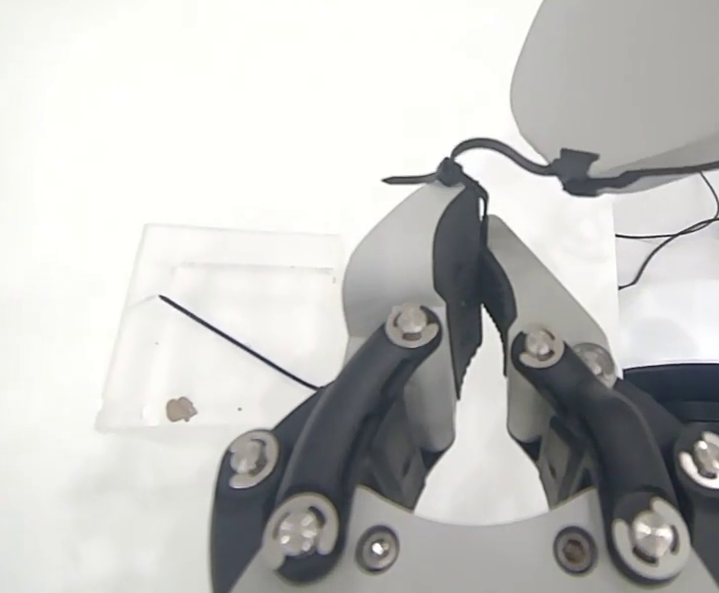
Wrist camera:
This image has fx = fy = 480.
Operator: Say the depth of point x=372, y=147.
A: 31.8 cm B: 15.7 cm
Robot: A
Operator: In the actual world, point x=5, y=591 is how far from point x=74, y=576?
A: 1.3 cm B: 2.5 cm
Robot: B
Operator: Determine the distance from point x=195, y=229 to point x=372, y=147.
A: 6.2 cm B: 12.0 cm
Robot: B
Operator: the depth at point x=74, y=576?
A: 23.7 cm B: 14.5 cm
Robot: A
